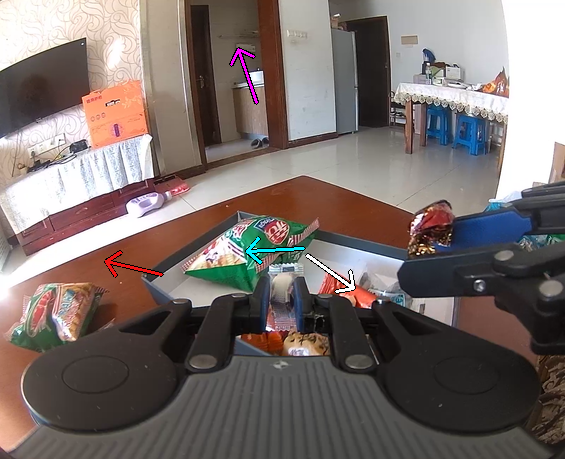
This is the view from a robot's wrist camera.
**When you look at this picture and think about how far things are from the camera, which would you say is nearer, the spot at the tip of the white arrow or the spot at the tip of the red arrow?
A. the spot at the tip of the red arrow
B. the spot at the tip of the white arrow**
B

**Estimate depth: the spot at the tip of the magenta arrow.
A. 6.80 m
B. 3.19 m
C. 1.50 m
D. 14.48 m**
B

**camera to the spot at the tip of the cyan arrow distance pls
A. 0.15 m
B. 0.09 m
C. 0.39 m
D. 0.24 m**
D

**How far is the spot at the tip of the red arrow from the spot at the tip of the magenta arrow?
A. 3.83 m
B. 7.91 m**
A

